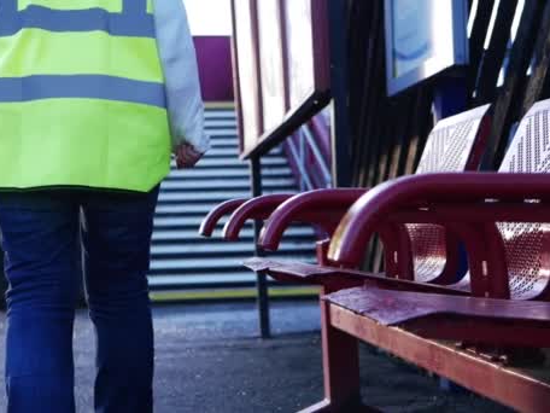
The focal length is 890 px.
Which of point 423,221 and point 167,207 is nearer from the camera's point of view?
point 423,221

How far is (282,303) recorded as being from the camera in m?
7.42

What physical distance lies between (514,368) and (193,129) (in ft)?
3.46

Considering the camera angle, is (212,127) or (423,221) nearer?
(423,221)

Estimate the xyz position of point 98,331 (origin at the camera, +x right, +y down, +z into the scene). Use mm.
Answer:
(-420, 296, 2108)

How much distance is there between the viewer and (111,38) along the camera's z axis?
2.05 m

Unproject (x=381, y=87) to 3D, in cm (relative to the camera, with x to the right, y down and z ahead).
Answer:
(51, -57, 429)

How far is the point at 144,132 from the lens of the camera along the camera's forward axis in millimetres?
2055

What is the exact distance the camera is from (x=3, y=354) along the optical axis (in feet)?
15.6

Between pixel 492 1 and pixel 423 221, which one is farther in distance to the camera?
pixel 492 1

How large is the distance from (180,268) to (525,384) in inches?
281

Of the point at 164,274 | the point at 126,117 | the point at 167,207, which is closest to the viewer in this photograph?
the point at 126,117

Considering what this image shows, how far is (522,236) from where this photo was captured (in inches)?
75.8

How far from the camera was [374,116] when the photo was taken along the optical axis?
444 cm

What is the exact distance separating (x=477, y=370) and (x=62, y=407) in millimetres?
919

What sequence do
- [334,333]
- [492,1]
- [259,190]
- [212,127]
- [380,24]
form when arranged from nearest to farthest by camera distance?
1. [334,333]
2. [492,1]
3. [380,24]
4. [259,190]
5. [212,127]

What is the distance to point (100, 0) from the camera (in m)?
2.05

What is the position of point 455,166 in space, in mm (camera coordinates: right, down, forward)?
(480, -107, 2374)

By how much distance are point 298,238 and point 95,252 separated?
7.02 m

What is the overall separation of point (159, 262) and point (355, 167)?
3.92 m

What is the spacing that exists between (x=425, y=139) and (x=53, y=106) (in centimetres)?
217

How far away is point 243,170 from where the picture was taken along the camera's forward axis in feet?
35.8

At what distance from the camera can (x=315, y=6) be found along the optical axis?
2994 millimetres
